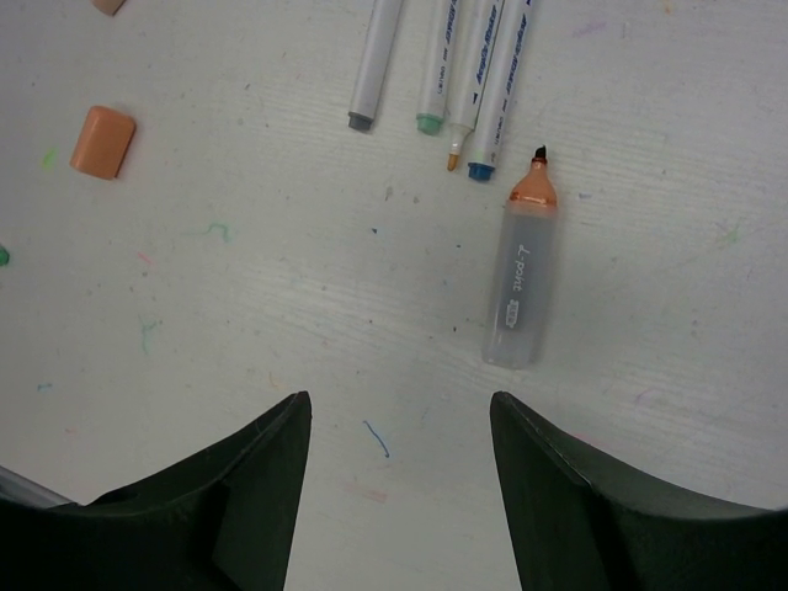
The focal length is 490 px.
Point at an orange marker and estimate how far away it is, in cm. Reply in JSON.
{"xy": [107, 129], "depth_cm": 27.7}
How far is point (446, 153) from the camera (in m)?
0.236
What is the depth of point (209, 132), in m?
0.274
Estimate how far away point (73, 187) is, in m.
0.312
